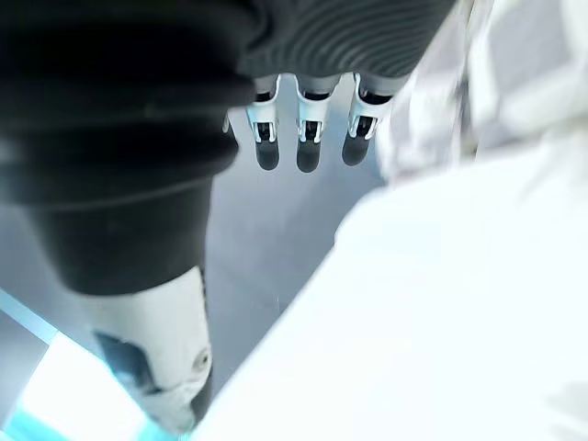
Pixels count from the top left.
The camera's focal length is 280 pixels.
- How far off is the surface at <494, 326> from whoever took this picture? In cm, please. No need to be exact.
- Around 16 cm
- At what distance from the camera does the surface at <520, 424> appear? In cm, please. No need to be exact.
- Around 13 cm
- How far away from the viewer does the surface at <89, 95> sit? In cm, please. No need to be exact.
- Around 4 cm
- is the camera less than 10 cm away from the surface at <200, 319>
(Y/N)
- Y
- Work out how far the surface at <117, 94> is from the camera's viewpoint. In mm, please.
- Around 42 mm
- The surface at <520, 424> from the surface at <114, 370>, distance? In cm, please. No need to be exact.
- Around 18 cm
